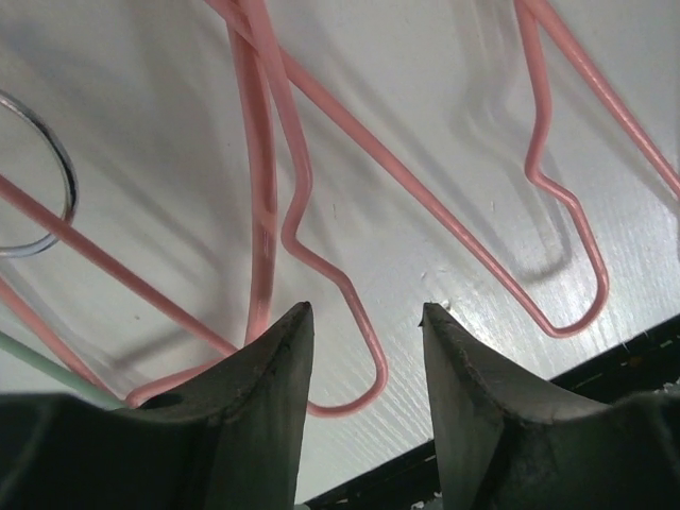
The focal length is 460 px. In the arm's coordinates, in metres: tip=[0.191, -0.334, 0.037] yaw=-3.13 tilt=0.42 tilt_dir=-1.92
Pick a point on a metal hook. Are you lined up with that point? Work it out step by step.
Metal hook: pixel (69, 183)
Where the gripper would land: (357, 272)
Offset right in the picture ~ -0.089 m
Offset up in the picture ~ 0.042 m
Picture right, in the arm's axes = (cos(yaw), sin(yaw)) = (cos(-3.13), sin(-3.13)) = (-1.000, -0.012)
Picture up, in the arm's axes = (-sin(yaw), cos(yaw)) = (0.012, -1.000)
Move = offset right * picture right + offset up * picture up = -0.089 * (-1.000, -0.012) + 0.042 * (0.012, -1.000) = (0.090, -0.041) m
New position = tip + move = (0.191, -0.334) + (0.090, -0.041) = (0.281, -0.375) m
Distance to move = sqrt(0.090**2 + (-0.041)**2) = 0.099 m
Lined up (within 0.02 m)? 0.099 >= 0.02, so no
